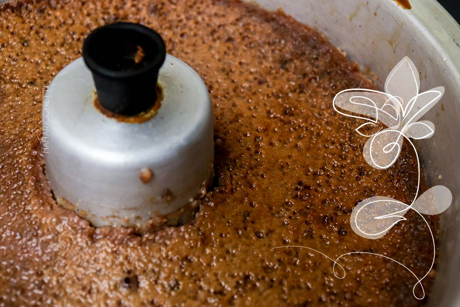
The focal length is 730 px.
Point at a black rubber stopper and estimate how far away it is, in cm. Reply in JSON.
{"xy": [125, 66], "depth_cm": 25.5}
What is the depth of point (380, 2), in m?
0.332
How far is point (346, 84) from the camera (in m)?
0.344
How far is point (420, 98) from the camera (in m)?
0.317
